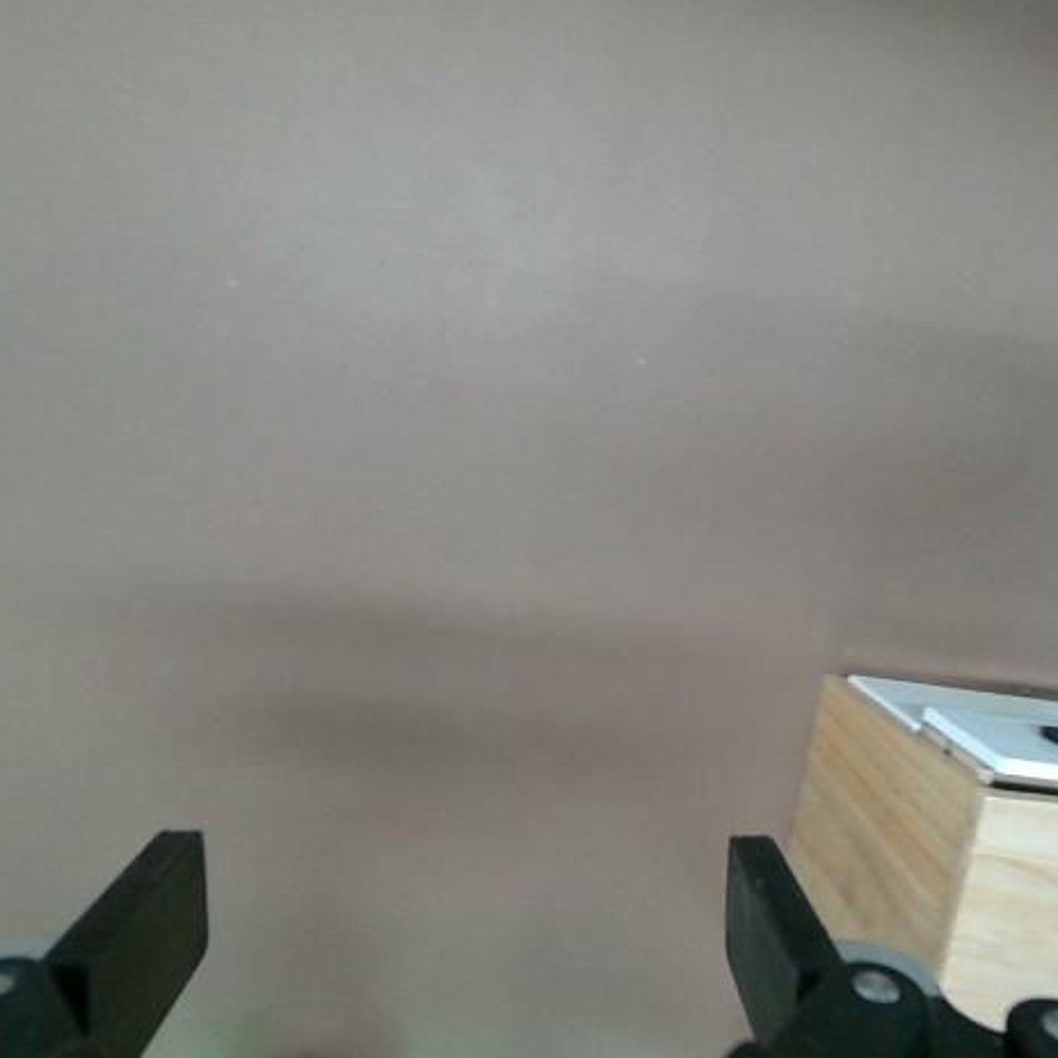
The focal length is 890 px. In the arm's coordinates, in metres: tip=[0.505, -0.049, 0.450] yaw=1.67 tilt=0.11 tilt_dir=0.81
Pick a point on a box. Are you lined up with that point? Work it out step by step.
Box: pixel (931, 842)
Going straight down, the gripper lands at: (463, 494)
Error right in the image ≈ 0.264 m
Error up in the image ≈ -0.186 m
Image right, in the arm's axes = (cos(yaw), sin(yaw)) = (cos(1.67), sin(1.67)) = (-0.099, 0.995)
Image up, in the arm's axes = (-sin(yaw), cos(yaw)) = (-0.995, -0.099)
Move = error right × image right + error up × image up = 0.264 × (-0.099, 0.995) + (-0.186) × (-0.995, -0.099) = (0.159, 0.281) m
Goal = tip + move = (0.505, -0.049) + (0.159, 0.281) = (0.664, 0.232) m
Distance to move = √(0.159² + 0.281²) = 0.323 m
Lined up (within 0.02 m)? 0.323 ≥ 0.02, so no
